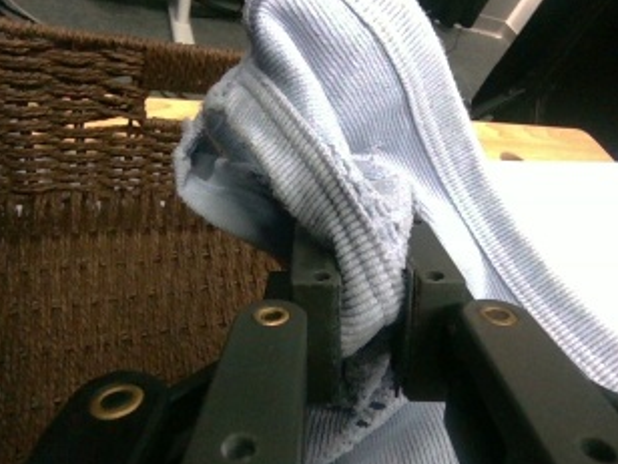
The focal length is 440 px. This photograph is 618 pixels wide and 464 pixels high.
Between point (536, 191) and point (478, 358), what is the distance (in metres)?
0.510

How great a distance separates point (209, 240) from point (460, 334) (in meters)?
0.253

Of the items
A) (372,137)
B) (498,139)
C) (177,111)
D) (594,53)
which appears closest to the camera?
(372,137)

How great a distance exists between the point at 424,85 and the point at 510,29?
301.7 cm

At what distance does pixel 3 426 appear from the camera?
205 millimetres

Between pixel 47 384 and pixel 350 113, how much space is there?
21.0 centimetres

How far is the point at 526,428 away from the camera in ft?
0.167

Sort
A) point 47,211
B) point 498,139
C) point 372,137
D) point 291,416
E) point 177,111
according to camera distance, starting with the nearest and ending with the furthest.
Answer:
point 291,416 < point 372,137 < point 47,211 < point 177,111 < point 498,139

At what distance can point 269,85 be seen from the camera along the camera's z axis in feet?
0.312

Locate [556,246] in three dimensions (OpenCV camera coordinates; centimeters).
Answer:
(26.2, 1.5, 45.4)

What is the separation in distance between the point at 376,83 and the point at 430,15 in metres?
2.647

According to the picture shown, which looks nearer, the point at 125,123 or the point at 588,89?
the point at 125,123

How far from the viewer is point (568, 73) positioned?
1.452m

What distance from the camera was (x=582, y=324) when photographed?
0.384 ft

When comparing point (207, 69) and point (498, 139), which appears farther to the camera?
point (498, 139)

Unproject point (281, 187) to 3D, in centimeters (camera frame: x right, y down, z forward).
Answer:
(-0.6, -0.9, 9.2)

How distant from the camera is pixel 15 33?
0.673ft

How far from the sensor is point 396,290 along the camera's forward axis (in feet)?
0.281

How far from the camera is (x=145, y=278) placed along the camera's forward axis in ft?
0.897

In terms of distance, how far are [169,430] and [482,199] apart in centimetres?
10.7

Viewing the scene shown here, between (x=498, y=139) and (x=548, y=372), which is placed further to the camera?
(x=498, y=139)

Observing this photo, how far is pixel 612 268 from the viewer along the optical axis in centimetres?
46.4

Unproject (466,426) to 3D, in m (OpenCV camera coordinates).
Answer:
(0.026, 0.032, 0.070)
